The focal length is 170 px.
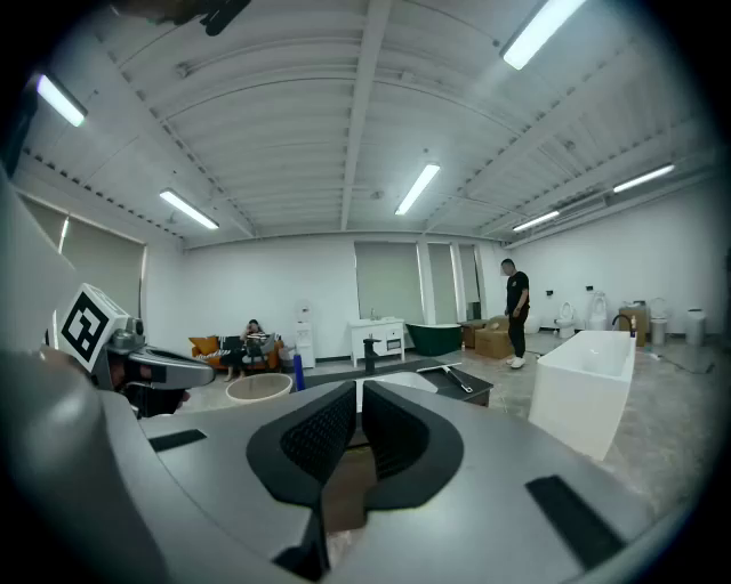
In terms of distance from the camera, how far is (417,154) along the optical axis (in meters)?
1.664

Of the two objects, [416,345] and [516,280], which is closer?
[516,280]

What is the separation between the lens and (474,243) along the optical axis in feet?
13.134

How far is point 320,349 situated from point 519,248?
5785 mm

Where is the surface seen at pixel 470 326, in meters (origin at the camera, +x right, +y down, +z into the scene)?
(2.191, 0.595, 3.130)

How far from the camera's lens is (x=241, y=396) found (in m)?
1.314

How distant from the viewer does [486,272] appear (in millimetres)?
3971

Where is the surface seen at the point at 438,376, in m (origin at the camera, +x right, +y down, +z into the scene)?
(0.354, 0.368, 0.719)

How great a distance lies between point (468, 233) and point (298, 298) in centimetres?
422.4

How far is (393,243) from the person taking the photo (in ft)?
12.321

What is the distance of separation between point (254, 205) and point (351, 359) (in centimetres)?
323.6

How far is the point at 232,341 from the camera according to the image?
2.897m

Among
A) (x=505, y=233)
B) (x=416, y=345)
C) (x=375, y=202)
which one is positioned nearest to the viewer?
(x=375, y=202)

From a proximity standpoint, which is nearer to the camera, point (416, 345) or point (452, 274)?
point (416, 345)

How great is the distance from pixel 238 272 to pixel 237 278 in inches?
5.61

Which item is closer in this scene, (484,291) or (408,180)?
(408,180)

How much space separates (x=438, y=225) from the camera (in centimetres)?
362.4

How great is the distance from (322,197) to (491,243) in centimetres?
456.9

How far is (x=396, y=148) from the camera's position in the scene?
1589 millimetres

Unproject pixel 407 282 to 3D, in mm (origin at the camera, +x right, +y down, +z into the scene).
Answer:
(1015, -333, 3744)

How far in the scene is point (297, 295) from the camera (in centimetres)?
326.5

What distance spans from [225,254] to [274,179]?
2187 millimetres

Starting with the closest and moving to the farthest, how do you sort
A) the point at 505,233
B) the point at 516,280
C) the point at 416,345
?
the point at 516,280 → the point at 416,345 → the point at 505,233
